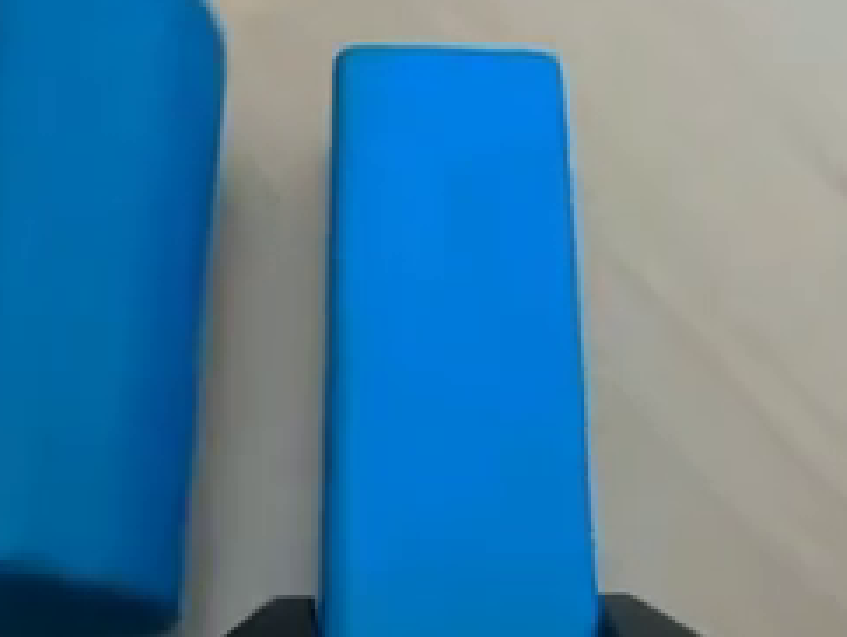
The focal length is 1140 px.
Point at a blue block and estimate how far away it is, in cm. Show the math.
Pixel: (460, 558)
Opposite edges: (327, 421), (582, 421)
Size in the image = 582 − 327 = 255 px
True size ≈ 2.0 cm
Depth = focal length × true size / size in the image = 1140 × 2.0 / 255 = 8.9 cm
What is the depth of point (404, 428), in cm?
9.0
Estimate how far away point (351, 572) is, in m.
0.086
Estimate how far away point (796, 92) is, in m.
0.111
